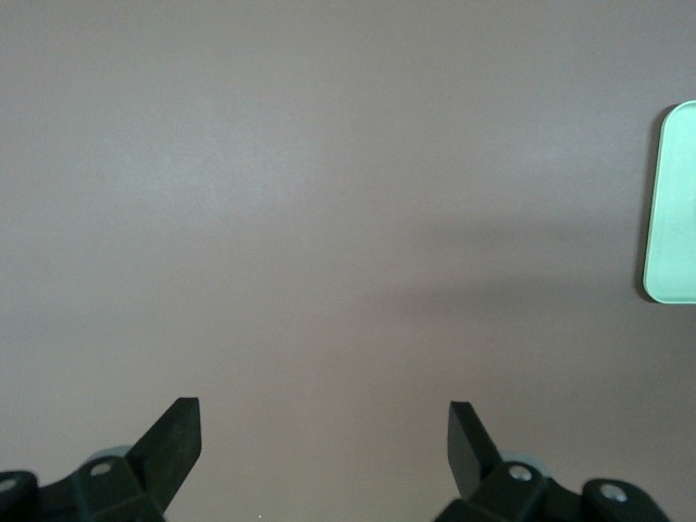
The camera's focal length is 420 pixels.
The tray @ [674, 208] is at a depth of 0.56 m.
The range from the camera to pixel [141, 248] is 0.58 m.
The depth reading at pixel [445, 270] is 0.58 m.
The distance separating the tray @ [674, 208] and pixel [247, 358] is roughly 0.62 m.
